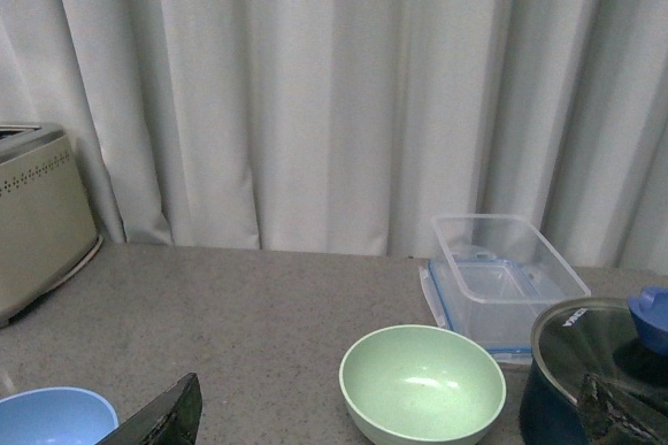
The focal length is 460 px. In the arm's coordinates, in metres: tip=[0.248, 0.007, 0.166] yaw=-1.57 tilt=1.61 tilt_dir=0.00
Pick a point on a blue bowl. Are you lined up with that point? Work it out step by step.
Blue bowl: pixel (32, 431)
Where the gripper would land if lowered straight down: below the picture
Gap right in the picture ≈ -0.261 m
Gap up in the picture ≈ 0.186 m
Picture right, in the arm's axes = (cos(yaw), sin(yaw)) = (cos(-1.57), sin(-1.57)) = (0.001, -1.000)
Picture up, in the arm's axes = (-sin(yaw), cos(yaw)) = (1.000, 0.001)
Move = gap right · picture right + gap up · picture up = -0.261 · (0.001, -1.000) + 0.186 · (1.000, 0.001) = (0.186, 0.261) m
New position = tip + move = (0.248, 0.007) + (0.186, 0.261) = (0.434, 0.268) m
Length of the move = √(0.186² + 0.261²) = 0.320 m
Lined up (within 0.02 m)? 0.320 ≥ 0.02, so no
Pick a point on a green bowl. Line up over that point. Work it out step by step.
Green bowl: pixel (423, 388)
Where the gripper would land if lowered straight down: below the picture
Gap right in the picture ≈ 0.063 m
Gap up in the picture ≈ 0.255 m
Picture right, in the arm's axes = (cos(yaw), sin(yaw)) = (cos(-1.57), sin(-1.57)) = (0.001, -1.000)
Picture up, in the arm's axes = (-sin(yaw), cos(yaw)) = (1.000, 0.001)
Move = gap right · picture right + gap up · picture up = 0.063 · (0.001, -1.000) + 0.255 · (1.000, 0.001) = (0.255, -0.063) m
New position = tip + move = (0.248, 0.007) + (0.255, -0.063) = (0.503, -0.056) m
Length of the move = √(0.255² + (-0.063)²) = 0.263 m
Lined up before the move (within 0.02 m)? 0.263 ≥ 0.02, so no
